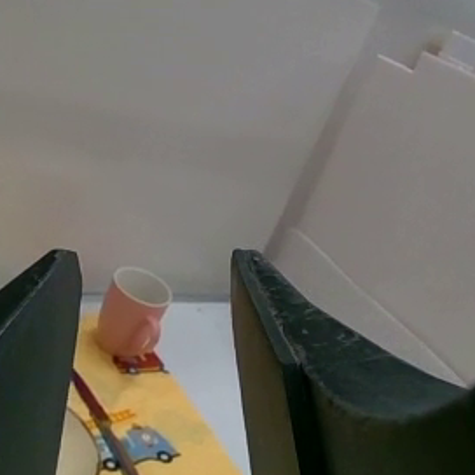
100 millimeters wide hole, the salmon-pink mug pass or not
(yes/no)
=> yes
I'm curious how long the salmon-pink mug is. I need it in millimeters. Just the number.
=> 116
